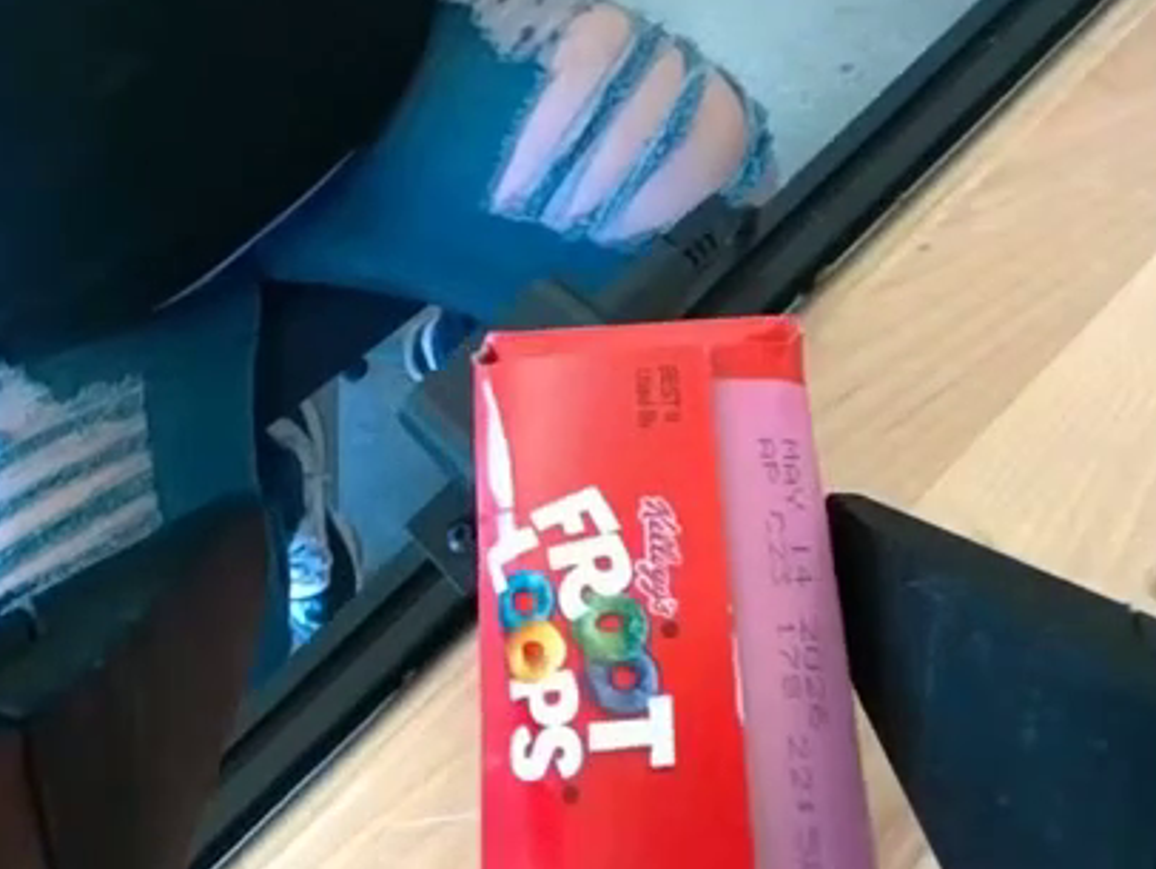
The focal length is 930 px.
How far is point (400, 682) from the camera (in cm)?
22.9
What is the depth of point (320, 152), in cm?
53.1
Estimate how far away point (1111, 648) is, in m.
0.07
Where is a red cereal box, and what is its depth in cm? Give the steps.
Location: (650, 500)
Opposite edges: (481, 610), (834, 606)
Size in pixels = sqrt((834 - 481)**2 + (610 - 606)**2) = 353 px
Actual size ~ 3.6 cm
Distance from the camera = focal length * actual size / size in pixels = 930 * 3.6 / 353 = 9.5 cm
